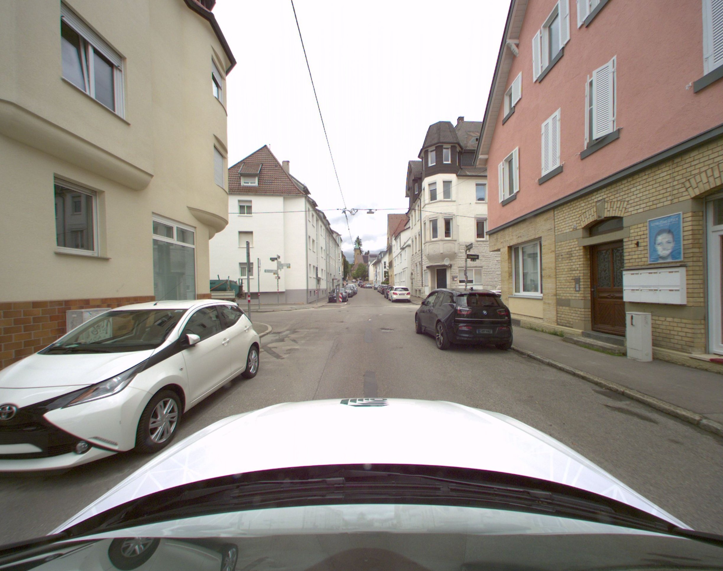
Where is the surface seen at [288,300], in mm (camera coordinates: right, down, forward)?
(-6792, 1407, 26474)

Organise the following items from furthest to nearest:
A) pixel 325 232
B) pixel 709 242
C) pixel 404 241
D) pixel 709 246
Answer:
1. pixel 404 241
2. pixel 325 232
3. pixel 709 242
4. pixel 709 246

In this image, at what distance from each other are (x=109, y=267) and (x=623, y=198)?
1145 cm

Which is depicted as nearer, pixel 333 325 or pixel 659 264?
pixel 659 264

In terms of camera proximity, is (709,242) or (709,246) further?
(709,242)

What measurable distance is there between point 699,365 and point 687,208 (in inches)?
107

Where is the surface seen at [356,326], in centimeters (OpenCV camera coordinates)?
(-20, 163, 1137)

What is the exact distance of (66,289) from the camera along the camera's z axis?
17.6ft

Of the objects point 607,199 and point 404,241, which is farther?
point 404,241

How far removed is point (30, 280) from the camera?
15.7 feet

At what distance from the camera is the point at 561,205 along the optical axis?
8412 mm

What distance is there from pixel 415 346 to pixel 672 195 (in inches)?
229

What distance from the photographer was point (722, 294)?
20.2 feet

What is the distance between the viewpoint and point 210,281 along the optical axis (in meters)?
10.4

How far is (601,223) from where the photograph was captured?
7808 mm

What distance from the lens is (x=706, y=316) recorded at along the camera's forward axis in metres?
5.09

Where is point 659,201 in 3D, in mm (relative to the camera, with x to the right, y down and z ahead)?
(5742, -1585, 5588)

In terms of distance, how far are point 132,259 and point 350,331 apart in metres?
6.54

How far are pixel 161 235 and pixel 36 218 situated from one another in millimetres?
3641

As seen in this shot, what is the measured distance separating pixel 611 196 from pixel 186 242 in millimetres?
12026

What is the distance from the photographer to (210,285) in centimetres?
1032

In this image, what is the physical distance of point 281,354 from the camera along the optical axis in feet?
23.1

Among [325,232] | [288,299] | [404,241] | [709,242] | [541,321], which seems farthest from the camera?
[404,241]
